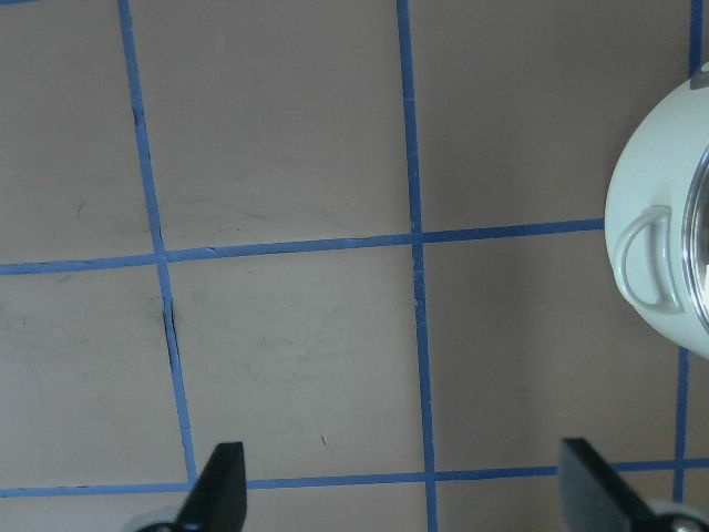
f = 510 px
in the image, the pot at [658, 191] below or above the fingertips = above
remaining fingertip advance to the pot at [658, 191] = 0.20 m
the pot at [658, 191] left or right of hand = right
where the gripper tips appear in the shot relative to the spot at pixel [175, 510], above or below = above
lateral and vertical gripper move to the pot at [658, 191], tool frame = right by 0.19 m, up by 0.09 m
